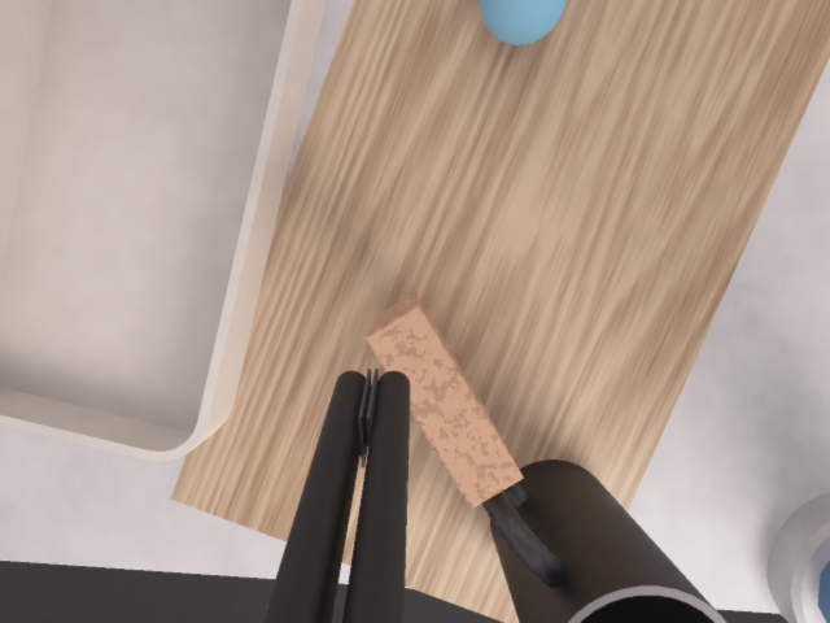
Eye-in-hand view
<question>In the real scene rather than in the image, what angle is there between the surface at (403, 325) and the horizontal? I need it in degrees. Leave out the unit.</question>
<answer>1</answer>
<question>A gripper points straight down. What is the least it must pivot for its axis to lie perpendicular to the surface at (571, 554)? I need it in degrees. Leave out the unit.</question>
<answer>90</answer>
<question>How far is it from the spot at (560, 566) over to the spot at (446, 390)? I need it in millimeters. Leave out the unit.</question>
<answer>79</answer>
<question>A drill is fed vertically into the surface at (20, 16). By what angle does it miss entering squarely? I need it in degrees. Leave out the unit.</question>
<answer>90</answer>
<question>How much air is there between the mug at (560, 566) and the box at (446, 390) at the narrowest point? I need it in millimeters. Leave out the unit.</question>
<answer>8</answer>
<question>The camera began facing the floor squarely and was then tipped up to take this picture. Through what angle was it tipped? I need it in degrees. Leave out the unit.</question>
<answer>5</answer>
